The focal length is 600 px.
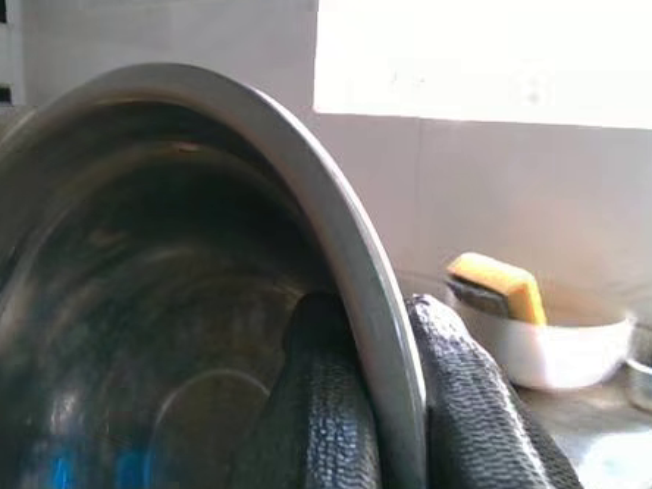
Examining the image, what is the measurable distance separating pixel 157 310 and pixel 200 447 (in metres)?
0.035

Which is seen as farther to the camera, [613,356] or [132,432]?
[613,356]

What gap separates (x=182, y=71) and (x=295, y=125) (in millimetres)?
30

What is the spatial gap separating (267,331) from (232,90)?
61 mm

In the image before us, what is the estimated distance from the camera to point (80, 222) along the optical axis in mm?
146

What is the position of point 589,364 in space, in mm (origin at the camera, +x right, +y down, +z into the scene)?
(185, 84, 416)

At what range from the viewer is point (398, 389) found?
0.067 meters

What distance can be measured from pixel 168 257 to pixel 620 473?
0.996 feet

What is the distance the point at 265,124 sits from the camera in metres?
0.086

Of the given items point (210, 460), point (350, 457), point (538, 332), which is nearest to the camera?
point (350, 457)

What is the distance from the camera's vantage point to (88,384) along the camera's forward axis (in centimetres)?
15.3

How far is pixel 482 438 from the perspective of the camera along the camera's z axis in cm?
6.1

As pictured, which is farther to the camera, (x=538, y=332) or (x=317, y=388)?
(x=538, y=332)

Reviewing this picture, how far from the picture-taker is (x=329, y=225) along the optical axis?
0.074 meters

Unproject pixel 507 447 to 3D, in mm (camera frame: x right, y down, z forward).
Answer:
(19, 21, 60)

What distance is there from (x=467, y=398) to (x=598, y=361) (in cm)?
39.7

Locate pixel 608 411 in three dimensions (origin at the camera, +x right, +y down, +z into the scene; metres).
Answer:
(0.194, 0.115, 0.407)

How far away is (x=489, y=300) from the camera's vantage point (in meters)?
0.424

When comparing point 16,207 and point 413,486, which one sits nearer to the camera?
point 413,486

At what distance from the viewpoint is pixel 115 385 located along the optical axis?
6.01 inches

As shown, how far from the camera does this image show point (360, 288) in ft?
0.233

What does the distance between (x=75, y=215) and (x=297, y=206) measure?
0.282 feet

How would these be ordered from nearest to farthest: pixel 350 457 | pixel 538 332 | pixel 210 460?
pixel 350 457 → pixel 210 460 → pixel 538 332
